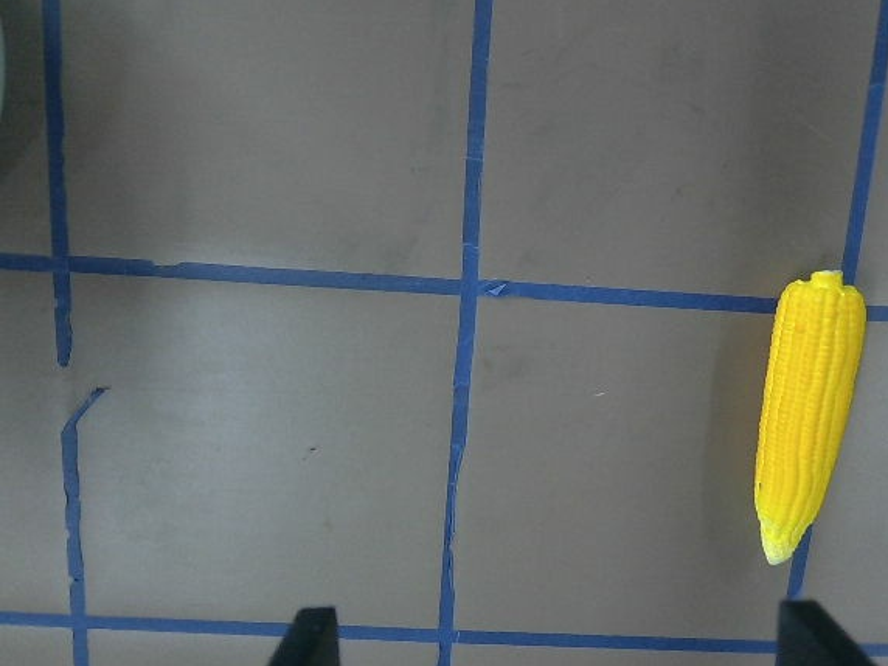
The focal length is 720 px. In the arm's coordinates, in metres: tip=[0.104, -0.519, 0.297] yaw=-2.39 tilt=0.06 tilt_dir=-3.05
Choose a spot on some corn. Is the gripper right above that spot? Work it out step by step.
Corn: pixel (818, 326)
Where the gripper would land: (499, 386)
Error right in the image ≈ 0.182 m
Error up in the image ≈ 0.037 m
Image right, in the arm's axes = (cos(yaw), sin(yaw)) = (cos(-2.39), sin(-2.39)) = (-0.731, -0.683)
Image up, in the arm's axes = (-sin(yaw), cos(yaw)) = (0.683, -0.731)
Move = error right × image right + error up × image up = 0.182 × (-0.731, -0.683) + 0.037 × (0.683, -0.731) = (-0.108, -0.151) m
Goal = tip + move = (0.104, -0.519) + (-0.108, -0.151) = (-0.004, -0.670) m
Distance to move = √((-0.108)² + (-0.151)²) = 0.186 m
Lined up (within 0.02 m)? 0.186 ≥ 0.02, so no
